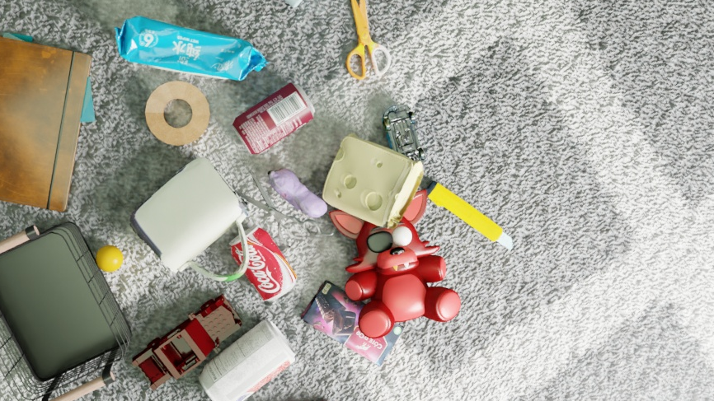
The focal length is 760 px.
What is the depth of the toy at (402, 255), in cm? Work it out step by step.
Edge pixels: (416, 192), (446, 321)
Actual size across the view: about 19.9 cm
Size in pixels = sqrt((446 - 416)^2 + (321 - 192)^2) = 132 px
Distance from the camera = focal length * actual size / size in pixels = 760 * 19.9 / 132 = 114.6 cm
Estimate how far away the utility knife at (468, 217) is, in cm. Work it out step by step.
Edge pixels: (428, 187), (513, 243)
Actual size across the view: about 15.8 cm
Size in pixels = sqrt((513 - 428)^2 + (243 - 187)^2) = 102 px
Distance from the camera = focal length * actual size / size in pixels = 760 * 15.8 / 102 = 117.7 cm
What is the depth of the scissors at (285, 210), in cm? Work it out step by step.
Edge pixels: (250, 174), (334, 237)
Actual size across the view: about 15.4 cm
Size in pixels = sqrt((334 - 250)^2 + (237 - 174)^2) = 105 px
Distance from the camera = focal length * actual size / size in pixels = 760 * 15.4 / 105 = 111.5 cm
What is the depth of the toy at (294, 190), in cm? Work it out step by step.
Edge pixels: (271, 171), (320, 216)
Actual size across the view: about 10.0 cm
Size in pixels = sqrt((320 - 271)^2 + (216 - 171)^2) = 67 px
Distance from the camera = focal length * actual size / size in pixels = 760 * 10.0 / 67 = 113.4 cm
